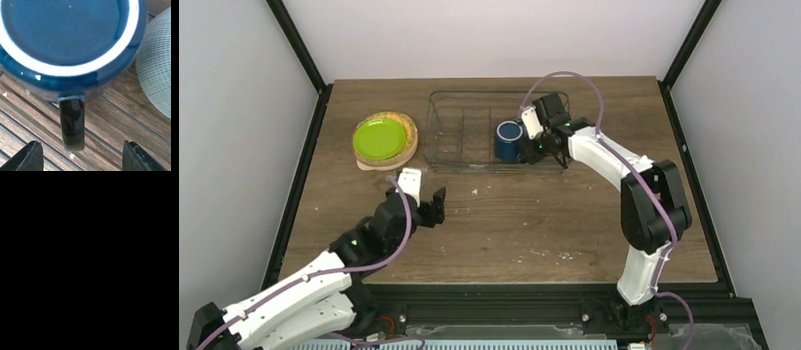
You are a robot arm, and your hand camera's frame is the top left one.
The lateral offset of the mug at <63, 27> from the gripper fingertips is 0.9 cm to the left.
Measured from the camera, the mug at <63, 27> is 8.9 cm away.
